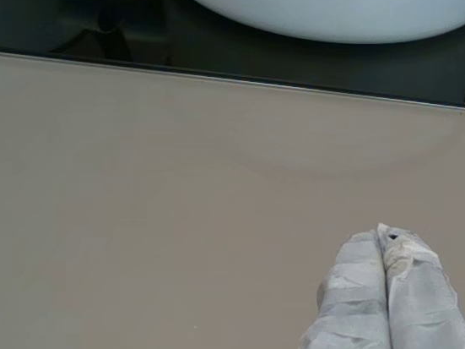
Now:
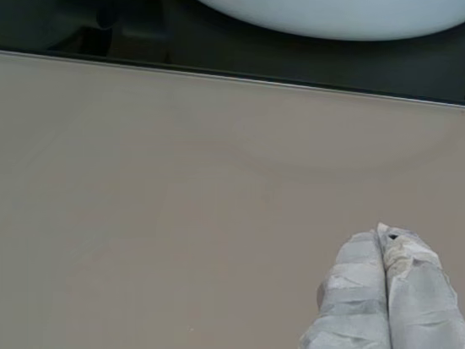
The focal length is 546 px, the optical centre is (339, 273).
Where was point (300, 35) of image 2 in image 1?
[300, 38]
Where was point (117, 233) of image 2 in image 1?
[120, 232]
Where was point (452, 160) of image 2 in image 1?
[452, 161]
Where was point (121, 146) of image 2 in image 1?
[124, 147]
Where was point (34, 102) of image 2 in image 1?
[37, 104]
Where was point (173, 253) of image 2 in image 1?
[175, 252]
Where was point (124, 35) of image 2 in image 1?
[126, 38]
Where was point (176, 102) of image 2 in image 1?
[178, 104]
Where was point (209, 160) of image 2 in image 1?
[211, 161]
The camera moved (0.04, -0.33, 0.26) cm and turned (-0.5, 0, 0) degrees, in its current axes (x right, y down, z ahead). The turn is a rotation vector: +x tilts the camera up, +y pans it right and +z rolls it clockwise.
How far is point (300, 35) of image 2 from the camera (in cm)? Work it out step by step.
Match in image 1: (300, 38)
Lens distortion: small
Corrected for the turn = (300, 38) rotated by (0.5, 0, 0) degrees = (300, 32)
Shift in y = 32 − 35 = -3 px, too small to triangulate
Estimated depth ≈ 45.4 cm
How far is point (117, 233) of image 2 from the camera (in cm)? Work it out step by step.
Match in image 1: (120, 232)
Lens distortion: small
Corrected for the turn = (120, 232) rotated by (0.5, 0, 0) degrees = (120, 227)
Shift in y = 227 − 233 = -6 px, too small to triangulate
Estimated depth ≈ 31.1 cm
